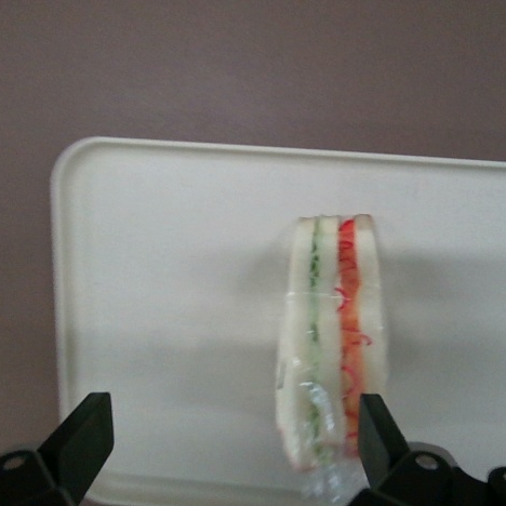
Between the tray and the sandwich, the one closer to the camera is the sandwich.
The true width of the sandwich is 0.057 m.
Measured along its longest side, the sandwich is about 0.137 m.
A string stretched from the tray at (160, 281) to the sandwich at (331, 334) would measure 0.135 m.
